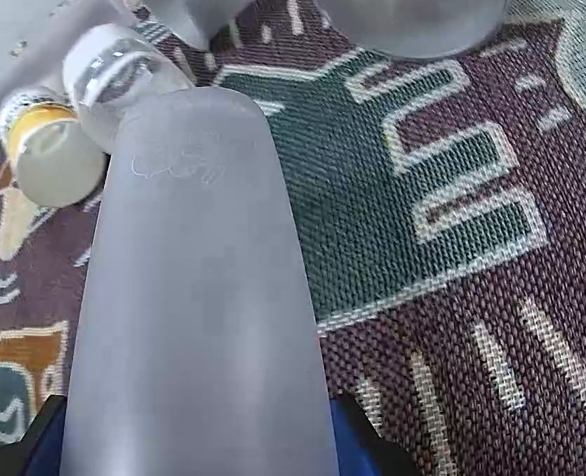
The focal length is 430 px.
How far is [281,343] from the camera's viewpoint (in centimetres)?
9.7

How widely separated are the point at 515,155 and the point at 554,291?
0.056 m

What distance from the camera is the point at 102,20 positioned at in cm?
34.2

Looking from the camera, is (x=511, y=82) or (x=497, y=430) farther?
(x=511, y=82)

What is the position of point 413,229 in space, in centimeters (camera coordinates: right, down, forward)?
(4.7, -0.4, 16.5)

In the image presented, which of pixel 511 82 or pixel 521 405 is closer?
pixel 521 405

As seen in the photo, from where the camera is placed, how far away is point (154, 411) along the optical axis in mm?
80

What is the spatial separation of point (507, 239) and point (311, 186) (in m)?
0.089

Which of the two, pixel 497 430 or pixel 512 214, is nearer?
pixel 497 430

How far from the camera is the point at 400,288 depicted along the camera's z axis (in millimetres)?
158

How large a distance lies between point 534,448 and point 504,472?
0.042 ft

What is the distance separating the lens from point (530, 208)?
0.480 feet

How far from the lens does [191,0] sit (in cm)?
22.7

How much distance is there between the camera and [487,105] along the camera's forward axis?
17.0 centimetres

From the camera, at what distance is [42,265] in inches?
10.65

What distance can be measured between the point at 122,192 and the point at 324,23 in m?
0.181

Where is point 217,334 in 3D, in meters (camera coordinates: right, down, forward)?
(-0.016, 0.021, 0.093)

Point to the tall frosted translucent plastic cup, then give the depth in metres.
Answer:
[191, 370], 0.087 metres
